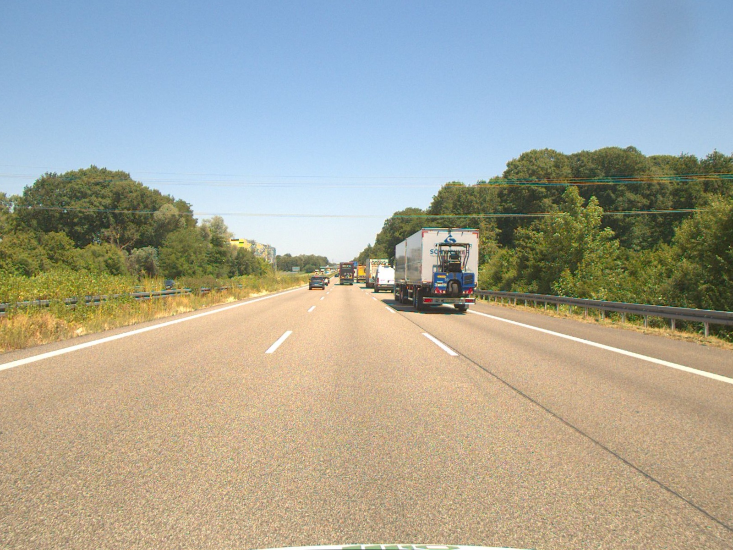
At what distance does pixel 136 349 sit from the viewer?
14822mm

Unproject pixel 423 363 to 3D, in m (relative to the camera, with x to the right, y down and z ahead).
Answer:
(1.04, 1.51, 13.36)

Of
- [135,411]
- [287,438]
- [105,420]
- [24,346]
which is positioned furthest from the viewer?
[24,346]

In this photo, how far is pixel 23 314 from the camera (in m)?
17.5

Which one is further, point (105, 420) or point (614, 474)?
point (105, 420)

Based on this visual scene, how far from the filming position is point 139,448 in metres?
6.50

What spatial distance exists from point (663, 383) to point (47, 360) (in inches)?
403

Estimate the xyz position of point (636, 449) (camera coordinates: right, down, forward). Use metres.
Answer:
(2.46, 1.52, 6.76)

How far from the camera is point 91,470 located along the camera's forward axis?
226 inches

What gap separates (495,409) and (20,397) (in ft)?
19.2

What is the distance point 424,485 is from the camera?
546 cm

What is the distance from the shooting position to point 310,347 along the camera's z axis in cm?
1608

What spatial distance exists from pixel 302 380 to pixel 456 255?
20.6 m

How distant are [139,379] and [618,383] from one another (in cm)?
700

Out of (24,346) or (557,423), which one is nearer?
(557,423)

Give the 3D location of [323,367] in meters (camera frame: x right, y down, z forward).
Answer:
(-0.72, 1.49, 12.46)

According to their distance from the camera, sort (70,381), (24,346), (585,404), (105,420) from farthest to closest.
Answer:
(24,346)
(70,381)
(585,404)
(105,420)

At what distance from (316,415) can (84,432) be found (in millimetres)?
2388

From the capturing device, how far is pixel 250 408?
8.54 meters

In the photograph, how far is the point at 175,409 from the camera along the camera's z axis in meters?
8.39

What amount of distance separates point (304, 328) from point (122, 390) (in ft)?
39.6

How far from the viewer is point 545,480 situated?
5647mm

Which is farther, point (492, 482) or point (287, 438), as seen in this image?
point (287, 438)
